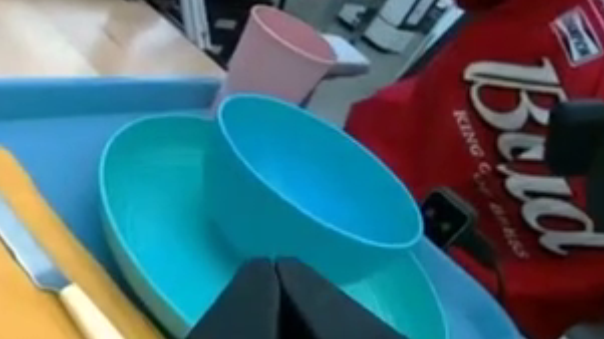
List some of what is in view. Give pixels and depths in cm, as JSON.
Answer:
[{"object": "red jacket", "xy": [434, 119], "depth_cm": 69.0}, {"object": "pink cup", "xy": [275, 53], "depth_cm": 51.7}, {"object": "knife", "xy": [35, 273], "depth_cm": 31.5}]

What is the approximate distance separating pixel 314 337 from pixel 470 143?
60.5cm

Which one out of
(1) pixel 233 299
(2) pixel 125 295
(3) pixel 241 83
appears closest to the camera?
(1) pixel 233 299

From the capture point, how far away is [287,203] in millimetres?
351

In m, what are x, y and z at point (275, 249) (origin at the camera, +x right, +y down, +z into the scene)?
(-0.016, 0.046, 0.374)

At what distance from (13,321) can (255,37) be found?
12.22 inches

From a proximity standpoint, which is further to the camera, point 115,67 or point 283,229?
point 115,67

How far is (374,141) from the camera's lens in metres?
0.734

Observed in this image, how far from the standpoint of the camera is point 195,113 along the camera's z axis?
587 millimetres

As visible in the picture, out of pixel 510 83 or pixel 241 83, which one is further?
pixel 510 83

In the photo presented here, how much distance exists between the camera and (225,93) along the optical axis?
555 mm

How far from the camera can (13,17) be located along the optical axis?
0.532 m

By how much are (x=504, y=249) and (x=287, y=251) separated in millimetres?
344

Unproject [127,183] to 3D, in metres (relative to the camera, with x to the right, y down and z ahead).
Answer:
(-0.114, 0.009, 0.409)

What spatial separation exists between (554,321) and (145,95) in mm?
436

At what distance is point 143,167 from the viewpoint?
0.431m

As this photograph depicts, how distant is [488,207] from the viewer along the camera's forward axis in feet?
2.151

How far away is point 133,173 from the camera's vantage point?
1.369 ft
